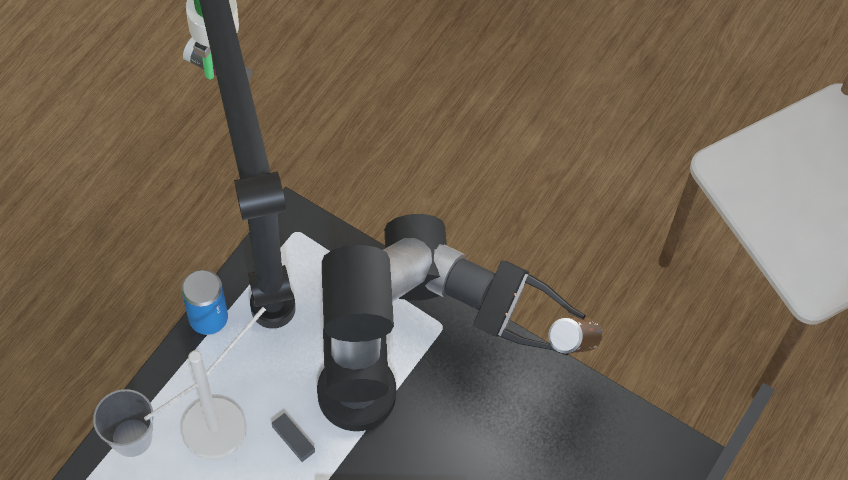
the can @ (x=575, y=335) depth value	2.4 m
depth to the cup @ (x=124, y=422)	2.4 m
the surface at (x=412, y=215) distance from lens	2.5 m
